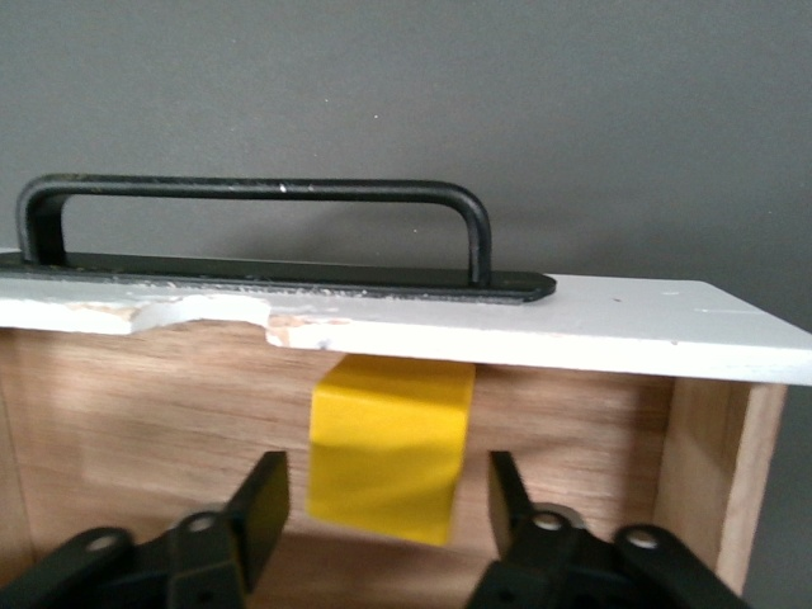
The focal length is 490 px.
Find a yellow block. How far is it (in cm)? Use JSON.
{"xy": [386, 444], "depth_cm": 14.8}
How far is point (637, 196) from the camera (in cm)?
28.0
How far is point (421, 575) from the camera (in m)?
0.22
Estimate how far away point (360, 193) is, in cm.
15.7
